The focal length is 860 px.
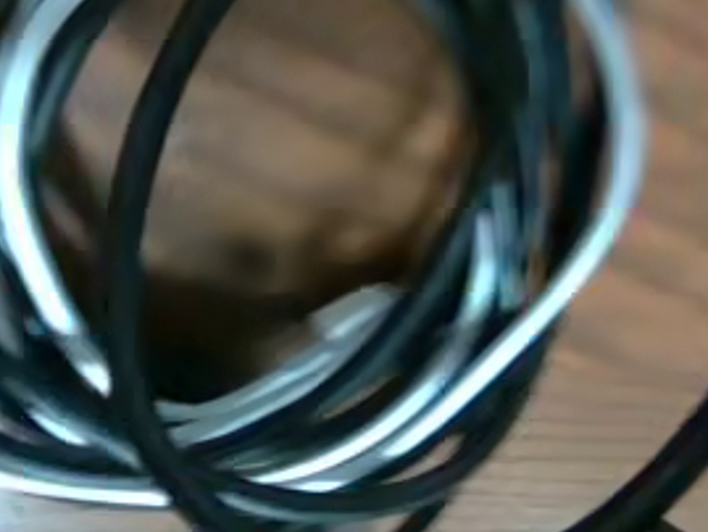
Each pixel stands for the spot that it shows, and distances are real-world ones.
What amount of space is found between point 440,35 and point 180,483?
84 millimetres

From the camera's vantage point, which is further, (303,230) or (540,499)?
(540,499)

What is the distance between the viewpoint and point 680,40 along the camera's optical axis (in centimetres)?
16.7

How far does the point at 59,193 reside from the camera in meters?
0.124

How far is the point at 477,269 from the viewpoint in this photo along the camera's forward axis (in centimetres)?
12.5

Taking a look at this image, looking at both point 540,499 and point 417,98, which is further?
point 540,499

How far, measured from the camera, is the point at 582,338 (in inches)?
7.54

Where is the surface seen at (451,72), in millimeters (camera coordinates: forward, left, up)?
(147, -16, 33)

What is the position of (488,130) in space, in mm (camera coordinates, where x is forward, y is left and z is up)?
(122, -19, 19)

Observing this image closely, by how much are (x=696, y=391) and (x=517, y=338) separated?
11.3cm

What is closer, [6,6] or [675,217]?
[6,6]

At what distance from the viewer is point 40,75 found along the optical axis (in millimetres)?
98

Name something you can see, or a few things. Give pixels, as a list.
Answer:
- cables (135,209)

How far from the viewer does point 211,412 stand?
128 mm

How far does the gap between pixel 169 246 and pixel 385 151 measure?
40 millimetres

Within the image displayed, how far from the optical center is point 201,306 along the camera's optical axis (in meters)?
0.144

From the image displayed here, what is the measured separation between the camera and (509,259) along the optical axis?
0.411 ft
